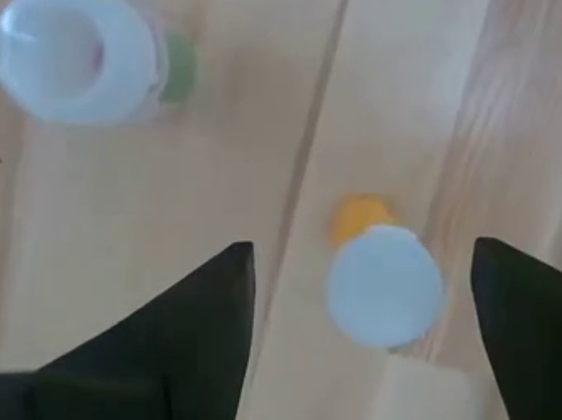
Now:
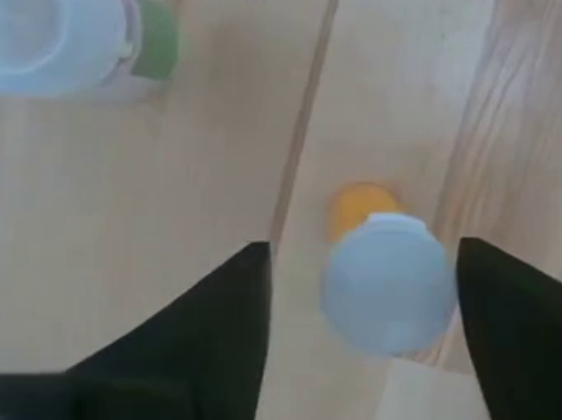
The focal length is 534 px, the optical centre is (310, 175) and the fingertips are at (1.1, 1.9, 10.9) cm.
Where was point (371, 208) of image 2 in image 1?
[369, 219]
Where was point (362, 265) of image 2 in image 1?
[360, 271]
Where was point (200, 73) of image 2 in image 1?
[215, 94]
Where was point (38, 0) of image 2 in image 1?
[87, 44]
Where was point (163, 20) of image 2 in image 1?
[185, 51]
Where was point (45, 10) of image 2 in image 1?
[92, 52]
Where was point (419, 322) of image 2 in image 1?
[412, 320]
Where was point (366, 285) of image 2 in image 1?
[364, 288]
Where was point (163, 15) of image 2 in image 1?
[185, 46]
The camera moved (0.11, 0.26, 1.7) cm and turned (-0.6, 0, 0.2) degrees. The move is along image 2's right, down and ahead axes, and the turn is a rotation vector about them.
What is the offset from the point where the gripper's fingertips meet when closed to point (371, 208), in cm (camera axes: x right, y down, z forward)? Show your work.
Match in image 1: (369, 219)
Lens distortion: small
Corrected for the turn = (369, 219) rotated by (0.6, 0, -0.2) degrees = (369, 213)
Parallax in y = 213 - 208 = 5 px, too small to triangulate
Estimated depth ≈ 14.5 cm
Right of the camera = (x - centre x) × depth / focal length = (371 - 310) × 14.5 / 534 = 1.7 cm
Down from the camera = (y - centre y) × depth / focal length = (208 - 175) × 14.5 / 534 = 0.9 cm
From the fingertips = (right, down, depth) - fingertips = (1.7, 0.9, 14.5) - (1.1, 1.9, 10.9) = (0.6, -1.0, 3.6) cm
Between the fingers? no
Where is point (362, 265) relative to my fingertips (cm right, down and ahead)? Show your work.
Match in image 1: (360, 271)
Lens distortion: small
Corrected for the turn = (360, 271) rotated by (0.6, 0, -0.2) degrees = (360, 265)
Parallax in x = 360 - 362 = -2 px, too small to triangulate
Estimated depth ≈ 9.9 cm
Right of the camera = (x - centre x) × depth / focal length = (362 - 310) × 9.9 / 534 = 1.0 cm
Down from the camera = (y - centre y) × depth / focal length = (265 - 175) × 9.9 / 534 = 1.7 cm
From the fingertips = (right, down, depth) - fingertips = (1.0, 1.7, 9.9) - (1.1, 1.9, 10.9) = (-0.1, -0.2, -1.0) cm
Between the fingers? yes
